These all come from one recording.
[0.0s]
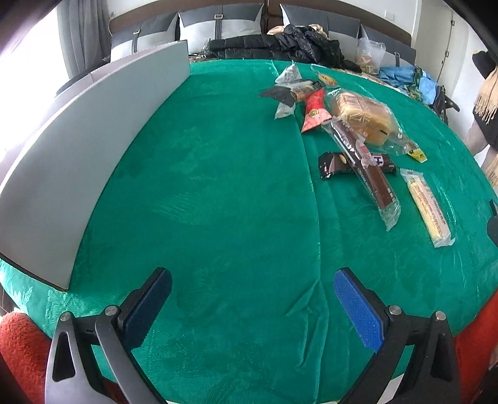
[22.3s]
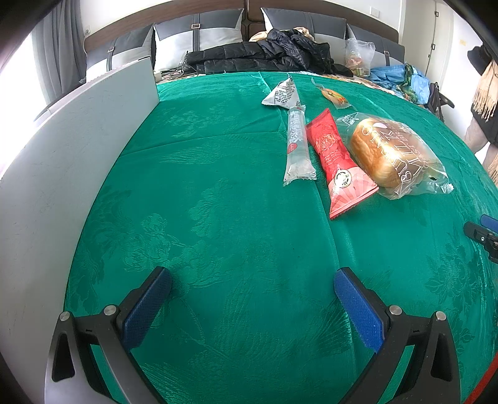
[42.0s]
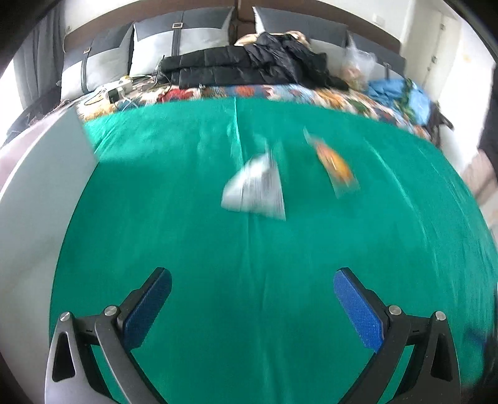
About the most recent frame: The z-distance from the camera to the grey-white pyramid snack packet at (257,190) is 6.8 inches.
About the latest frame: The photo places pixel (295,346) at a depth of 4.6 inches.
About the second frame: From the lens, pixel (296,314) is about 3.9 inches away.
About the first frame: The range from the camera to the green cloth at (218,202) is 6.2 inches.
